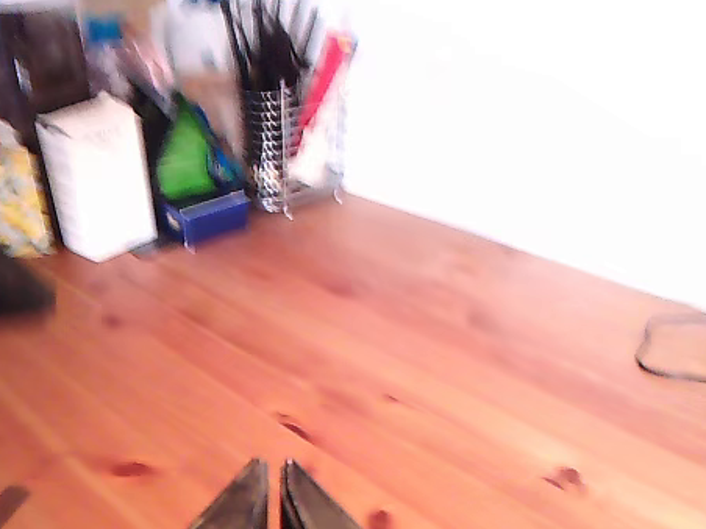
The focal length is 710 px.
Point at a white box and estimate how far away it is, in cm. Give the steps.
Pixel: (89, 141)
Edge pixels: (82, 104), (118, 253)
Size in pixels = sqrt((118 - 82)**2 + (253 - 104)**2) = 153 px
Real size ~ 17.9 cm
Distance from the camera = focal length * real size / size in pixels = 710 * 17.9 / 153 = 83.1 cm
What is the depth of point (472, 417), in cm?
58.3
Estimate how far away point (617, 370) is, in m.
0.635
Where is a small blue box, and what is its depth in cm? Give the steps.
Pixel: (194, 223)
Edge pixels: (168, 226), (246, 214)
Size in pixels = sqrt((246 - 168)**2 + (226 - 214)**2) = 79 px
Real size ~ 10.2 cm
Distance from the camera = focal length * real size / size in pixels = 710 * 10.2 / 79 = 91.7 cm
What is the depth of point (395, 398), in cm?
60.8
